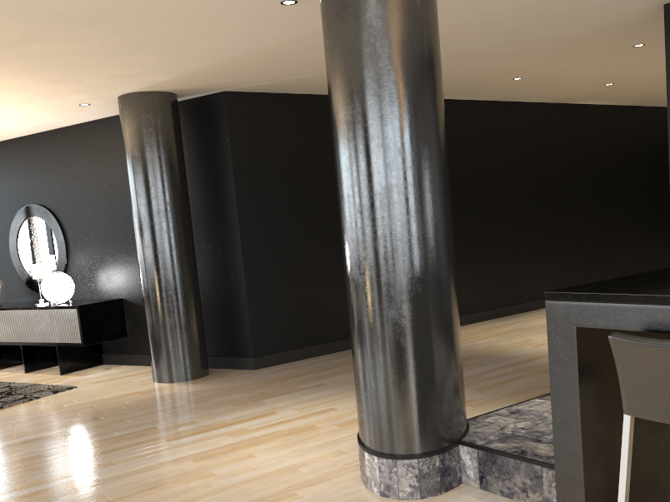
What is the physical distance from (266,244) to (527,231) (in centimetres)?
395

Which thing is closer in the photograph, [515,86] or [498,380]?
[498,380]

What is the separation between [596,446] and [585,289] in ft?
1.86

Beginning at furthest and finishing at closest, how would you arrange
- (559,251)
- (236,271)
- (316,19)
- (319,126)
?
(559,251) → (319,126) → (236,271) → (316,19)

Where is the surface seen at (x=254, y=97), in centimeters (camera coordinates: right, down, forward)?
(-79, -150, 743)

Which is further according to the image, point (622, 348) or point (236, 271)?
point (236, 271)

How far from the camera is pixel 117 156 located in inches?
320

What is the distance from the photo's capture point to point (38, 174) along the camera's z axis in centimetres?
887

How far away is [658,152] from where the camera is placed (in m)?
11.5

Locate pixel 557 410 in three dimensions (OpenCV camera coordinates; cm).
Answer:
(80, 57, 259)

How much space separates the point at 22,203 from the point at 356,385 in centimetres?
671

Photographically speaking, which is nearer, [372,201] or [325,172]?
[372,201]

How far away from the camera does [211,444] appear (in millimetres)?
4799

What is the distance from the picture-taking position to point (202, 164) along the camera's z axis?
24.5ft

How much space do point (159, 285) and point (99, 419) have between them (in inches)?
62.1

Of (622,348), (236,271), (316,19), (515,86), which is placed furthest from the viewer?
(515,86)

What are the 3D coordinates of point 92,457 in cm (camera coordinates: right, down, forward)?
(-159, 136, 477)

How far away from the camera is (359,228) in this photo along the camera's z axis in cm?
356

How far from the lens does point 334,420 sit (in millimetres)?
5111

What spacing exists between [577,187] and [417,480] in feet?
25.2

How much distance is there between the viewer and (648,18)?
5.83 m

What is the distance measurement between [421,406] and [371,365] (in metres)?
0.32

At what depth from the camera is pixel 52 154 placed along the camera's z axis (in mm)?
8701
